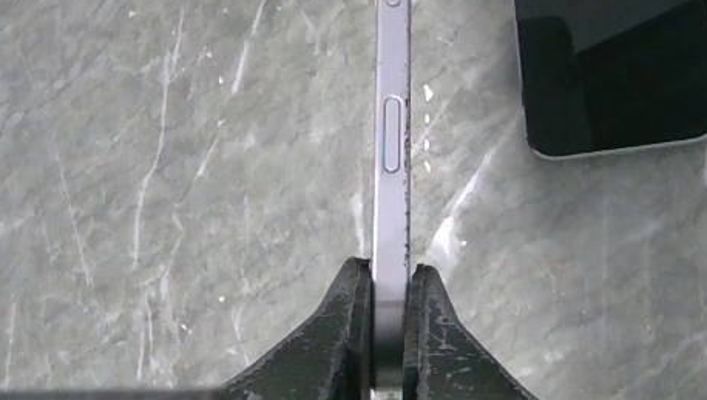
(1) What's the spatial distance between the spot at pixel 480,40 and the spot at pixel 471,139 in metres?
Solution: Going straight from the spot at pixel 480,40 to the spot at pixel 471,139 covers 0.040 m.
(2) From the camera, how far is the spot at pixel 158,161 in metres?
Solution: The spot at pixel 158,161 sits 0.348 m from the camera.
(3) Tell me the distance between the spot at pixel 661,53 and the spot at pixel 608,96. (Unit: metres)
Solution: As the crow flies, the spot at pixel 661,53 to the spot at pixel 608,96 is 0.023 m.
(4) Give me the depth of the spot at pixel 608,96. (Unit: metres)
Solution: From the lens, the spot at pixel 608,96 is about 0.231 m away.
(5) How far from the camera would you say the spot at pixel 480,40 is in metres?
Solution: The distance from the camera to the spot at pixel 480,40 comes out to 0.265 m.
